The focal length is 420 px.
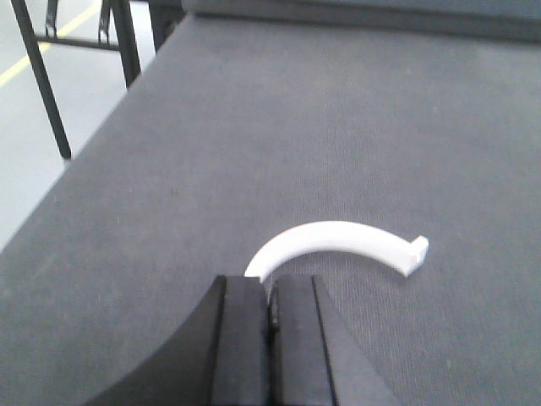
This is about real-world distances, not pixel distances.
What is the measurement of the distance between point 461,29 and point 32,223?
0.769 m

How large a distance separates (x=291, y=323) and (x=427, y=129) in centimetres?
50.3

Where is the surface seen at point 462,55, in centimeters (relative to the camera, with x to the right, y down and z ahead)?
(34.6, -21.4, 72.1)

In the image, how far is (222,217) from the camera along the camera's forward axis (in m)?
0.411

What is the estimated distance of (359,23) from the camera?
806 millimetres

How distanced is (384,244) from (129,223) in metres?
0.237

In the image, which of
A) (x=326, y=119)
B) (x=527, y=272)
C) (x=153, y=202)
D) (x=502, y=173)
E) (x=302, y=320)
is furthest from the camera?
(x=326, y=119)

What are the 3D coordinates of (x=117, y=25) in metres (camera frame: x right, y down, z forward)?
(-0.451, -0.498, 1.356)

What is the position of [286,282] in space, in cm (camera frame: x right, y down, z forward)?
(0.7, 2.5, 10.2)

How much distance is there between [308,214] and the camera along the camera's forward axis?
0.416m

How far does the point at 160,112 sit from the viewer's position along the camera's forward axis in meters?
0.572

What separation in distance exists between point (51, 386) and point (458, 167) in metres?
0.440

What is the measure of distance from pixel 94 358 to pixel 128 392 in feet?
0.871

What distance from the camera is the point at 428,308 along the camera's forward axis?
333 millimetres

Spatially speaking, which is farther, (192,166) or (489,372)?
(192,166)

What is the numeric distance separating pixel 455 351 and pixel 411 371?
39mm

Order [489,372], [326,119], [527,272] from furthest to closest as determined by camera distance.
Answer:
[326,119] > [527,272] > [489,372]

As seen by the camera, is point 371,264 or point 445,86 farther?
point 445,86

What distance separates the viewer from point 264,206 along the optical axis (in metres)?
0.425

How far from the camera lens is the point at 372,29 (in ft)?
2.654

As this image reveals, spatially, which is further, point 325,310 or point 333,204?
point 333,204

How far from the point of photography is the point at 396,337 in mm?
314

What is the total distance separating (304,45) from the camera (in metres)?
0.754
